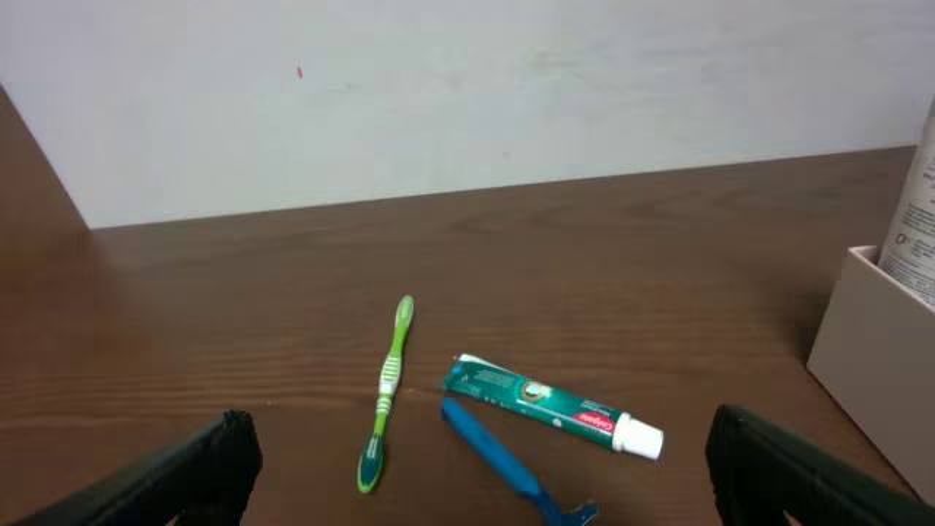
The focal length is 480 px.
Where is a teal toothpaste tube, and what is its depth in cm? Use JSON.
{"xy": [478, 379], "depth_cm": 31.6}
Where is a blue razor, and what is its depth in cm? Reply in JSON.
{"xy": [469, 428], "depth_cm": 28.1}
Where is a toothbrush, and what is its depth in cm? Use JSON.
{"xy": [371, 458], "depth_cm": 27.4}
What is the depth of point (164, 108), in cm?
55.1
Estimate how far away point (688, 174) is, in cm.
58.0
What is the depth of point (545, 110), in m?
0.556
